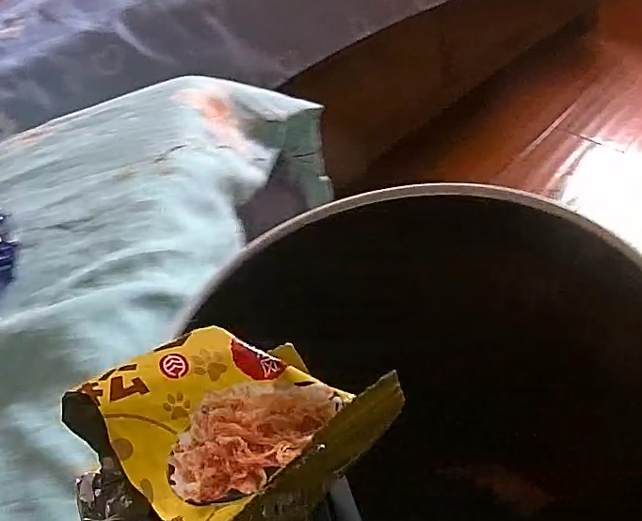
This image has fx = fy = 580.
Q1. What's the depth of the surface at (x=262, y=404) in this frame? (in inches)
A1. 4.7

Q2. Determine whether the surface at (x=207, y=66) or the surface at (x=100, y=289) is closer to the camera.
A2. surface at (x=100, y=289)

Q3. how far is it the surface at (x=223, y=362) to the surface at (x=216, y=494)
(in inches)
A3. 1.5

Q4. I need to know which is nearer the camera, the surface at (x=447, y=122) or the surface at (x=61, y=320).
A4. surface at (x=61, y=320)

Q5. Depth of the surface at (x=223, y=362) from the viewer? (in inches)
A5. 5.2

Q6. Where along the depth axis is the surface at (x=216, y=494), counting from the camera? (in inches)
A6. 3.9

Q7. Can you measure the surface at (x=100, y=289) to the surface at (x=61, y=320)? (in inches)
A7. 0.9

